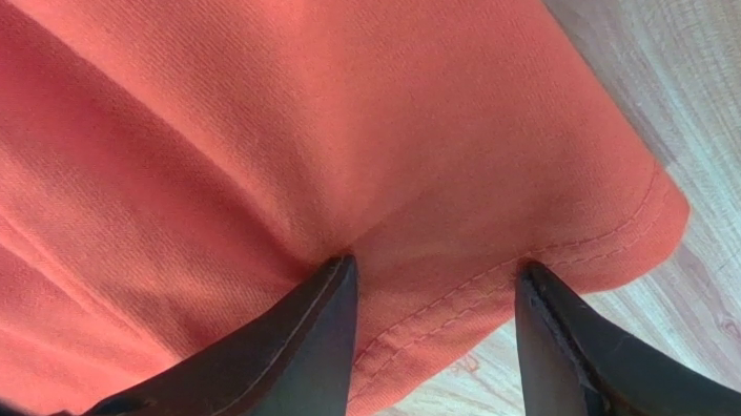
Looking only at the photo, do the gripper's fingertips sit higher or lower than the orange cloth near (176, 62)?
In the photo, the gripper's fingertips appear lower than the orange cloth near (176, 62).
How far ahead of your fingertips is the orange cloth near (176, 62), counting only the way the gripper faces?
1 cm ahead.
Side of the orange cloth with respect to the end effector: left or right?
Should be left.
